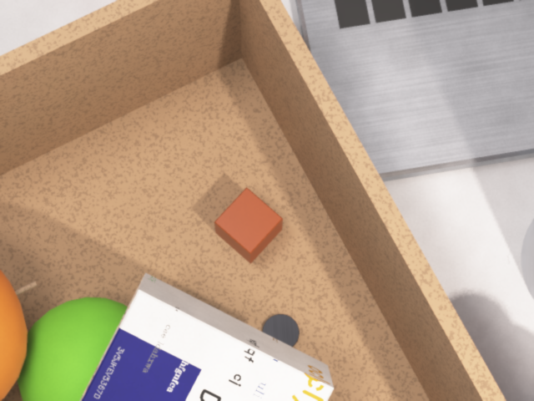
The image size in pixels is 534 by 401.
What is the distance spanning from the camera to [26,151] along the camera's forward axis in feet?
2.21

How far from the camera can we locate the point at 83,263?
67.6 centimetres

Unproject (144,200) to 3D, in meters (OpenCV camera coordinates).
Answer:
(-0.062, 0.000, 0.684)

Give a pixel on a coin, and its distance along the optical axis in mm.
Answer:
(282, 329), 665 mm

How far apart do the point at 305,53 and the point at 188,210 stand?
13.5 centimetres

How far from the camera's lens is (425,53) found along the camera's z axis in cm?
69.5

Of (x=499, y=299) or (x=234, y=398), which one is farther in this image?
(x=499, y=299)

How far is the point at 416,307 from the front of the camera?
58.0 cm

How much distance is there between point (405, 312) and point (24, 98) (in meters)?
0.20

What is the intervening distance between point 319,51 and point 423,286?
18.4 cm

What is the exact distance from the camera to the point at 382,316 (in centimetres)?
66.9

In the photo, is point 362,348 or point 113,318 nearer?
point 113,318

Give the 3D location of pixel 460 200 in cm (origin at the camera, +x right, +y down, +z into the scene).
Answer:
(9.8, 0.0, 68.8)

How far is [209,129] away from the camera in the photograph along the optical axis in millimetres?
694

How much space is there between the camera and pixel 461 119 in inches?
27.03

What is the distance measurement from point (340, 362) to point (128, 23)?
0.20m

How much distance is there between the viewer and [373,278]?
646mm

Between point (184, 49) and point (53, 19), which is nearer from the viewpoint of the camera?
point (184, 49)
